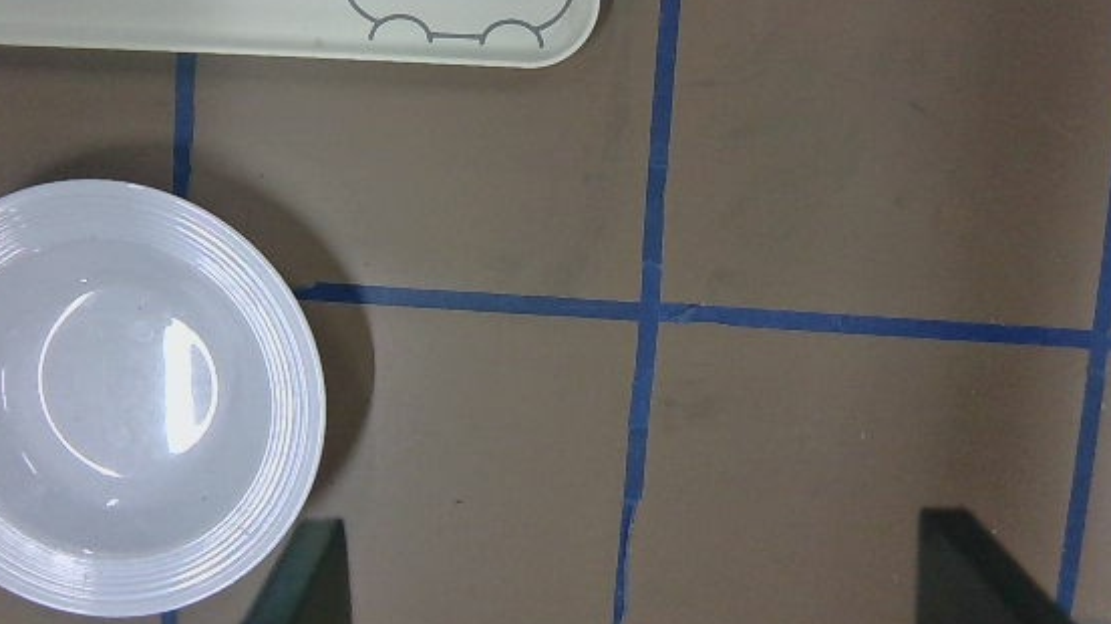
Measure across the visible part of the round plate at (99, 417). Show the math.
True size ≈ 22.2 cm
Edge pixels: (117, 182), (117, 616)
Apparent size = 616 − 182 = 434 px
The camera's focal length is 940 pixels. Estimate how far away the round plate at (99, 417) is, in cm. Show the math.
Depth = focal length × true size ÷ apparent size = 940 × 22.2 ÷ 434 = 48.1 cm
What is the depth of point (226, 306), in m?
0.466
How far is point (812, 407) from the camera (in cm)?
49.3
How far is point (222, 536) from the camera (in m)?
0.476
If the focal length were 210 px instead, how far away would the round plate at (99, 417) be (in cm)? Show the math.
Depth = focal length × true size ÷ apparent size = 210 × 22.2 ÷ 434 = 10.7 cm
